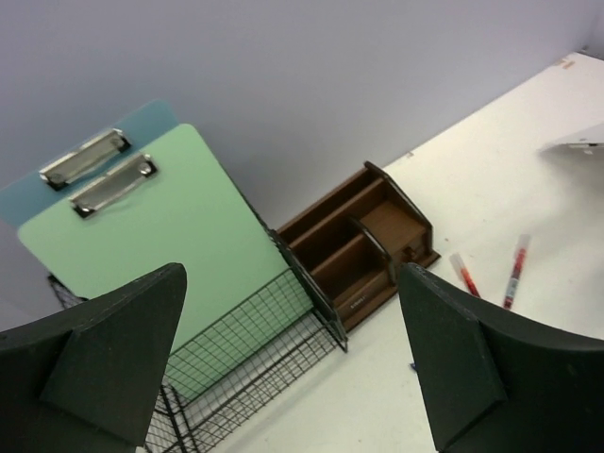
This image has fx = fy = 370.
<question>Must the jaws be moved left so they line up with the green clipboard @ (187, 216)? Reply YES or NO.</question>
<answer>YES</answer>
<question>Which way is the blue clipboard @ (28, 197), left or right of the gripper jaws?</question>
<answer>Left</answer>
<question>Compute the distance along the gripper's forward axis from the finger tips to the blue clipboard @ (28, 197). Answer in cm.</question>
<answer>19.0 cm</answer>
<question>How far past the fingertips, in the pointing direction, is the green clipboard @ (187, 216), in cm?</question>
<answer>20.4 cm</answer>
